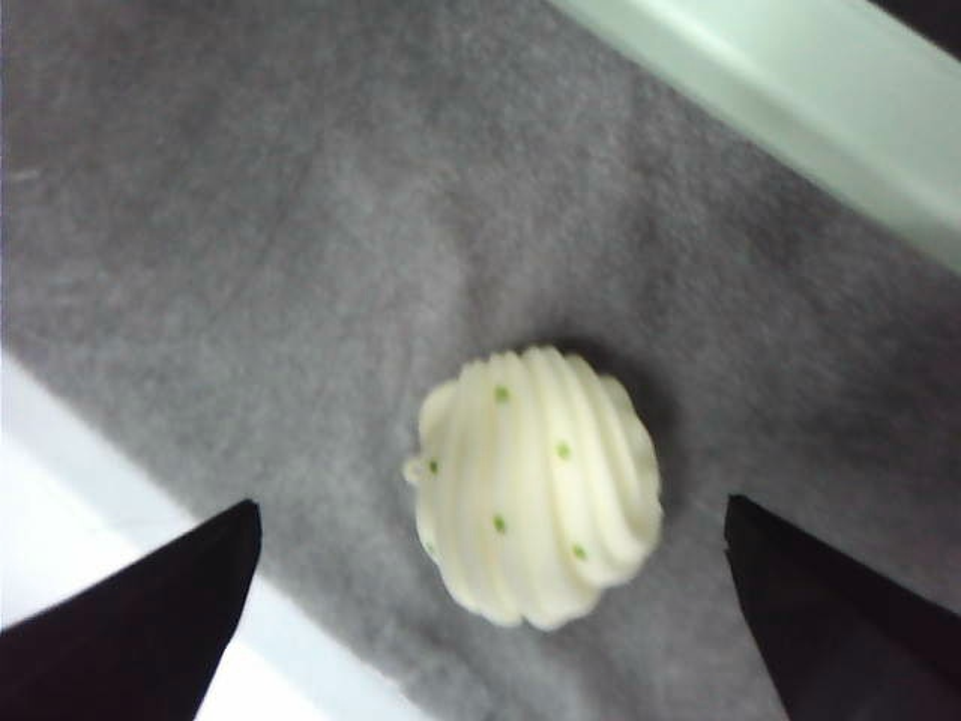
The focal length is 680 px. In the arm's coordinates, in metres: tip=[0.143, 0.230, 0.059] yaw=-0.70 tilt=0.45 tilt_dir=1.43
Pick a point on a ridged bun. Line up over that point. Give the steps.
Ridged bun: pixel (541, 484)
Where the gripper would land: (511, 507)
Offset right in the picture: about 0.005 m
Offset up in the picture: about 0.005 m
Picture right, in the arm's axes = (cos(yaw), sin(yaw)) = (cos(-0.70), sin(-0.70)) = (0.765, -0.644)
Picture up, in the arm's axes = (-sin(yaw), cos(yaw)) = (0.644, 0.765)
Move = offset right * picture right + offset up * picture up = 0.005 * (0.765, -0.644) + 0.005 * (0.644, 0.765) = (0.007, 0.001) m
New position = tip + move = (0.143, 0.230) + (0.007, 0.001) = (0.150, 0.231) m
Distance to move = sqrt(0.007^2 + 0.001^2) = 0.007 m
Lined up to begin with (within 0.02 m)? 0.007 < 0.02, so yes
